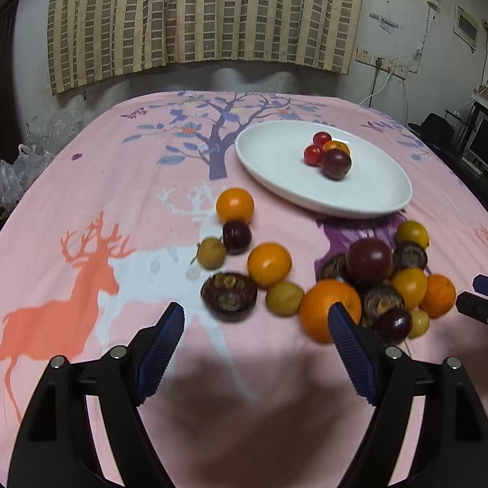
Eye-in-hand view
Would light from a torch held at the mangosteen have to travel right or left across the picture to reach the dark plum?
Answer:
Right
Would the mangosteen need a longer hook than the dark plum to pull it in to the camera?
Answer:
No
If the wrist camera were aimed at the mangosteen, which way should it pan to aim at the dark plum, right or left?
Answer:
Right
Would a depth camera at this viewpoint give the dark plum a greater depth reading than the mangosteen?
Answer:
Yes
